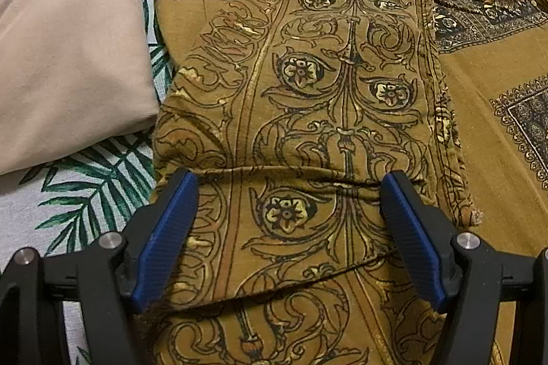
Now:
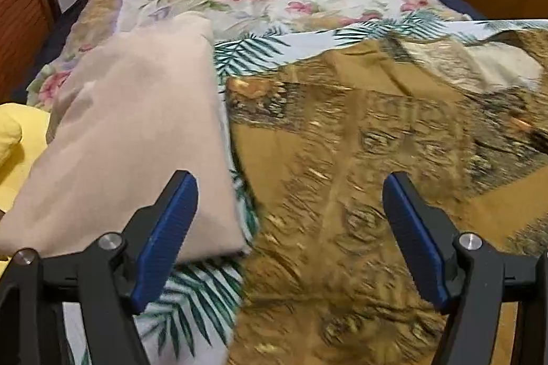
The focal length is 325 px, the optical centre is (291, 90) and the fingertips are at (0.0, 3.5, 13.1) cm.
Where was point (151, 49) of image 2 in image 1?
out of view
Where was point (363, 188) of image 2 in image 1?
[301, 37]
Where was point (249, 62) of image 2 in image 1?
out of view
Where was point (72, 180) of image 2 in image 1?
out of view
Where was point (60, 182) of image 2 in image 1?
out of view
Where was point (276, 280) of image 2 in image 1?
[193, 150]
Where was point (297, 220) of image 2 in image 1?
[217, 72]
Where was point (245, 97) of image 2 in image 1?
out of view
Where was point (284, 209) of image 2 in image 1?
[200, 61]
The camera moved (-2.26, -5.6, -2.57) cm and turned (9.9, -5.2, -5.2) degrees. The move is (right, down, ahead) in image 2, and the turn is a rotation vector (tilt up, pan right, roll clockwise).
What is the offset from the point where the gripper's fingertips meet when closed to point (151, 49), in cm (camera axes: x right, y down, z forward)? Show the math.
In image 1: out of view, so can't triangulate
Depth ~ 23.7 cm
Right of the camera ~ -11.0 cm
Down from the camera ~ -3.3 cm
From the fingertips = (right, down, depth) - fingertips = (-11.0, -3.3, 23.7) - (0.0, 3.5, 13.1) = (-11.0, -6.8, 10.6) cm
Between the fingers? no
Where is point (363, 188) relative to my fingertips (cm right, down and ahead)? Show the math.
In image 1: (301, 37)
Lens distortion: small
Corrected for the turn = (301, 37) rotated by (-9.9, 5.2, 5.2) degrees = (333, 96)
Disparity in y = 96 - 188 = -92 px
Pixels from centre = 96 - 90 = 6 px
Depth = (focal length * move down - pixels from centre * move ahead) / disparity = (325 * (-5.6) - 6 * (-2.57)) / (-92) = (-1820 - (-15.42)) / (-92) = -1804.58 / (-92) = 19.6 cm
Right of the camera ~ 4.5 cm
Down from the camera ~ 6.2 cm
From the fingertips = (right, down, depth) - fingertips = (4.5, 6.2, 19.6) - (0.0, 3.5, 13.1) = (4.5, 2.7, 6.5) cm
Between the fingers? no
